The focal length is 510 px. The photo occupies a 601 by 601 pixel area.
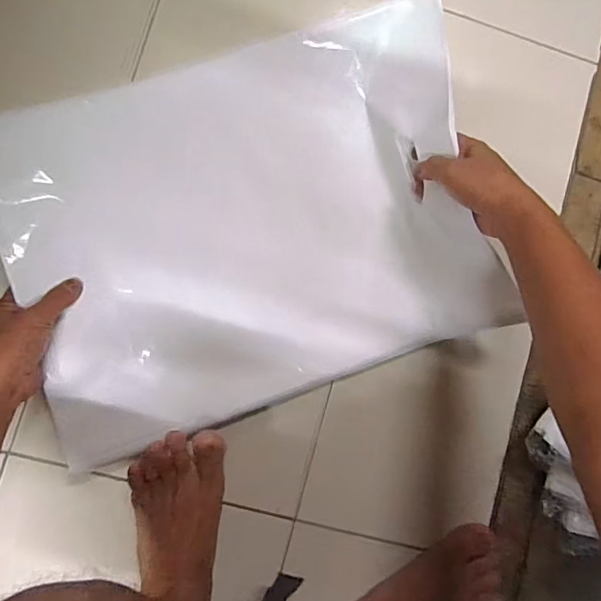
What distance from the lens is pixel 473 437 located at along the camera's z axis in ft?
1.859

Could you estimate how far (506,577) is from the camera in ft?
1.822

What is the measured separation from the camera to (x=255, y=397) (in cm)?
55.0

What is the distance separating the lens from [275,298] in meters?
0.560

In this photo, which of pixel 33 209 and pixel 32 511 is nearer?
pixel 33 209

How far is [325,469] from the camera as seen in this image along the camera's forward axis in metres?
0.559

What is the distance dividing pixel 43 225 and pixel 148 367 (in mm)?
170

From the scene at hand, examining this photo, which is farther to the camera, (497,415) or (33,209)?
(497,415)

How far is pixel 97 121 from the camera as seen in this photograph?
20.04 inches

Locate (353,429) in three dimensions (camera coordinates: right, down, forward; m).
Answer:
(0.059, 0.136, 0.563)

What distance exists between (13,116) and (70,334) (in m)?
0.213

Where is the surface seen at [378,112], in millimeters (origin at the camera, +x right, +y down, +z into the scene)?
(83, -201, 514)

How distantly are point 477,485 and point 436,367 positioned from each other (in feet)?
0.447

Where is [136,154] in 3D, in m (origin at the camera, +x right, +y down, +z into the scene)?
(-0.167, -0.152, 0.522)

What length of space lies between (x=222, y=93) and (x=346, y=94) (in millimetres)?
131

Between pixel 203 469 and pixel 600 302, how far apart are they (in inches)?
14.17

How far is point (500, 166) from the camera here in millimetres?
421

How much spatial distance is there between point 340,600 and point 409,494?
0.125 metres

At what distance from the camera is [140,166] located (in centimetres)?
52.4

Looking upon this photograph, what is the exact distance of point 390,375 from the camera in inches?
22.09
